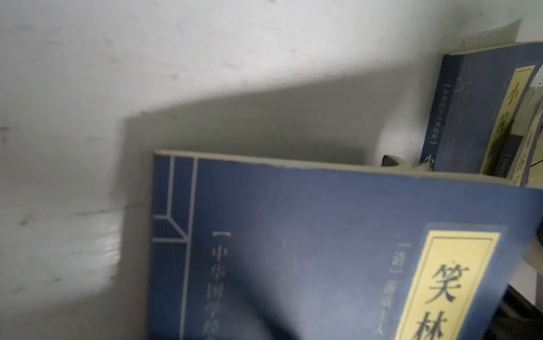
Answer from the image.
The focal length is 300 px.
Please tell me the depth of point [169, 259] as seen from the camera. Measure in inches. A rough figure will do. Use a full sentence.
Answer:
The z-distance from the camera to point [169, 259] is 3 inches.
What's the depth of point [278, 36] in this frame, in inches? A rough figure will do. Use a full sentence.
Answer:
Point [278, 36] lies at roughly 4 inches from the camera.
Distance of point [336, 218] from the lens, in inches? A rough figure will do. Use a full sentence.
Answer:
The distance between the lens and point [336, 218] is 3 inches.
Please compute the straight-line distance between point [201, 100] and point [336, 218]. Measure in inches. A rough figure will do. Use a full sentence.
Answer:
The distance from point [201, 100] to point [336, 218] is 2 inches.
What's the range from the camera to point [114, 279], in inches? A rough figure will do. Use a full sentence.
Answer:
The range from the camera to point [114, 279] is 3 inches.
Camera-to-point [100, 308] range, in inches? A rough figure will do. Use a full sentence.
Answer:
Along the camera's viewing axis, point [100, 308] is 3 inches out.
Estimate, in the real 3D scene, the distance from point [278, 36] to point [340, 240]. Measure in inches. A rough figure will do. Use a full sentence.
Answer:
The vector from point [278, 36] to point [340, 240] has a length of 2 inches.
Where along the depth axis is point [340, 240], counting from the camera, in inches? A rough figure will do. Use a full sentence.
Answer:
Looking through the camera, point [340, 240] is about 3 inches away.
